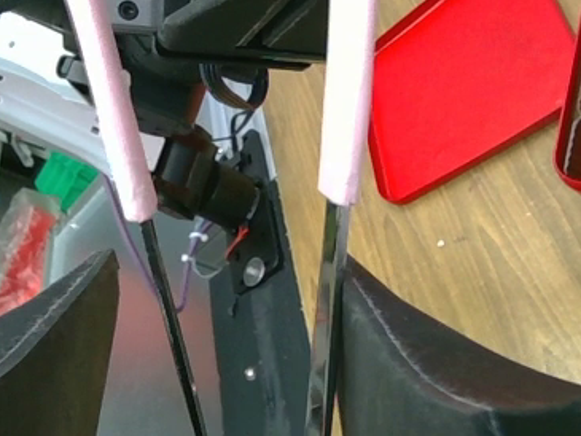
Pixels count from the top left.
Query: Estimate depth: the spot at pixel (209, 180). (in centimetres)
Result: 62.7 cm
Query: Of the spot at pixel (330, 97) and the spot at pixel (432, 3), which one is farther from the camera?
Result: The spot at pixel (432, 3)
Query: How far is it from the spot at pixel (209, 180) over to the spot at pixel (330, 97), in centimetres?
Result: 52.6 cm
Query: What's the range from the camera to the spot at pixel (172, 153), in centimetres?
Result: 58.0 cm
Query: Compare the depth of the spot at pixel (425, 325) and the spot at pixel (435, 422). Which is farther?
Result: The spot at pixel (425, 325)
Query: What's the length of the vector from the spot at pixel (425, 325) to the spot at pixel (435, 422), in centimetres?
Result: 3.5 cm
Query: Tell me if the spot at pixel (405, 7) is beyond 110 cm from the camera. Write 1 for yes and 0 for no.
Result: 0
